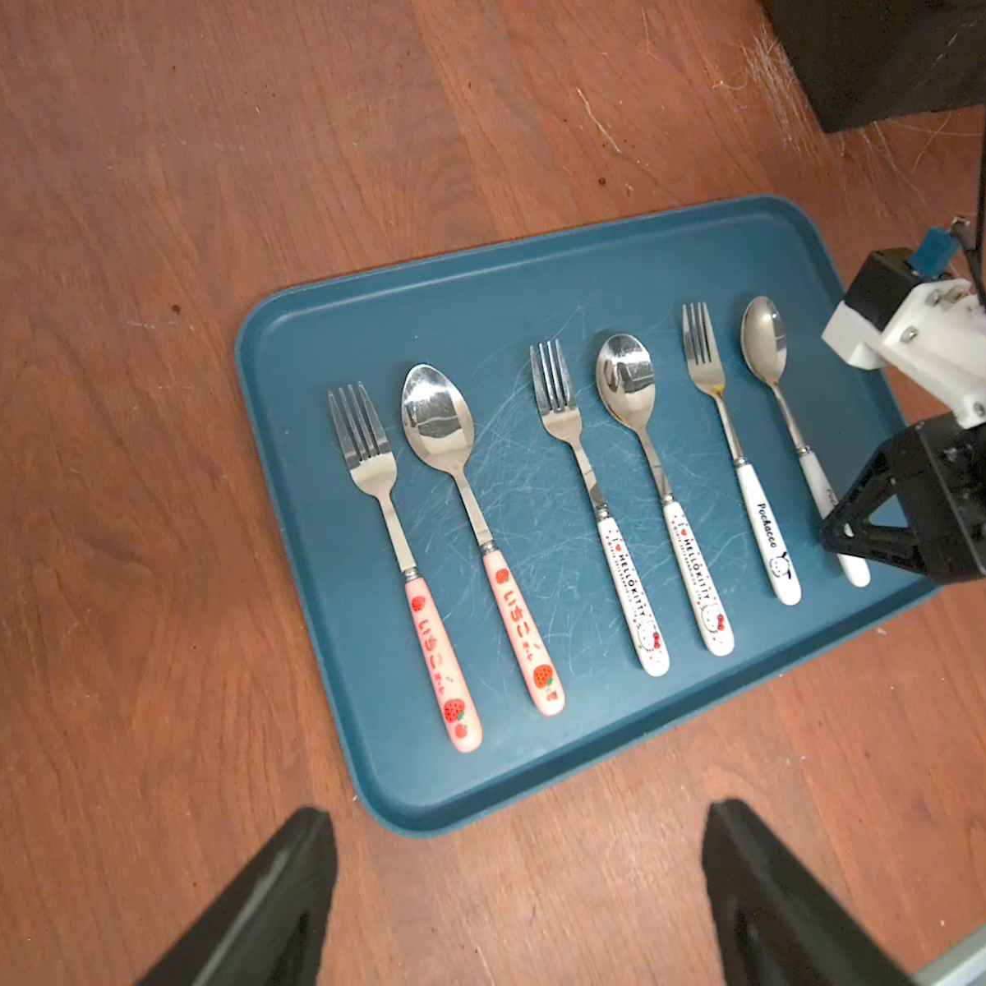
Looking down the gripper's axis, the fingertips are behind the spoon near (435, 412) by 8.5 inches.
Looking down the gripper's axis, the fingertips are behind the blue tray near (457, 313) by 10.7 inches.
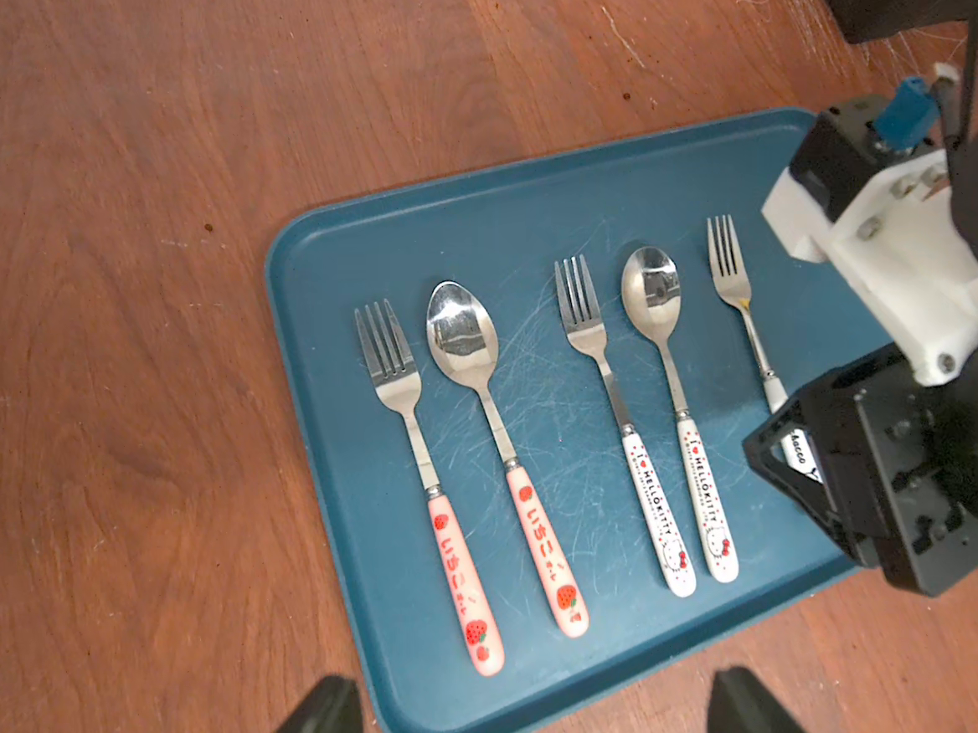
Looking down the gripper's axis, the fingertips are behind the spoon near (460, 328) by 8.3 inches.
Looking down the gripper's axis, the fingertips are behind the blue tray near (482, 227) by 10.6 inches.
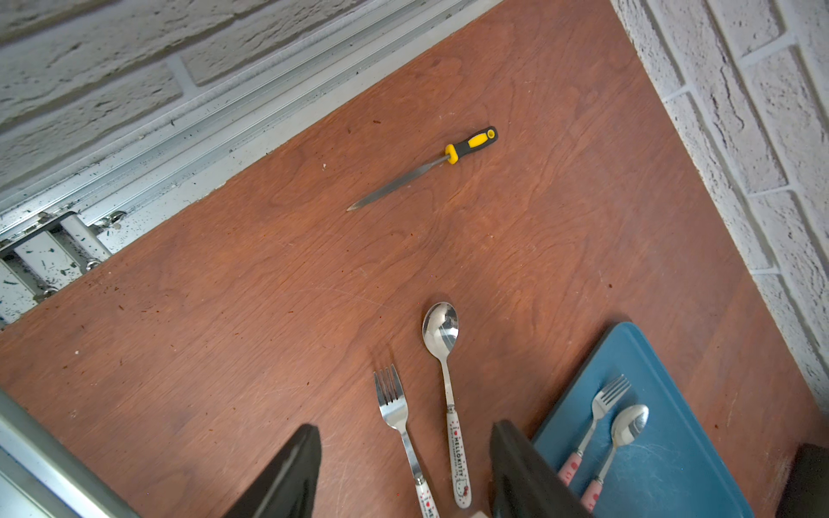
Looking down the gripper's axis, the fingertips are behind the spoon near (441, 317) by 6.0 inches.
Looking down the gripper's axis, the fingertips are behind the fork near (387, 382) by 5.0 inches.
